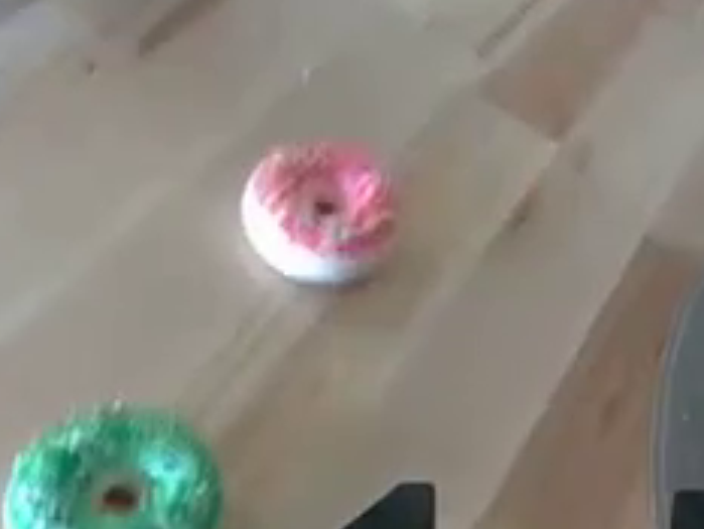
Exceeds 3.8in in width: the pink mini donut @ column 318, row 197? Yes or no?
no
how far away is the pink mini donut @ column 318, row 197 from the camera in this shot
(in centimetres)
29.4cm, roughly.
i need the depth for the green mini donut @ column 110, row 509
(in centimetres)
Somewhere near 22.7cm.
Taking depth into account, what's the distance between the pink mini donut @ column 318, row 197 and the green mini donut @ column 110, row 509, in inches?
Close to 4.5in.
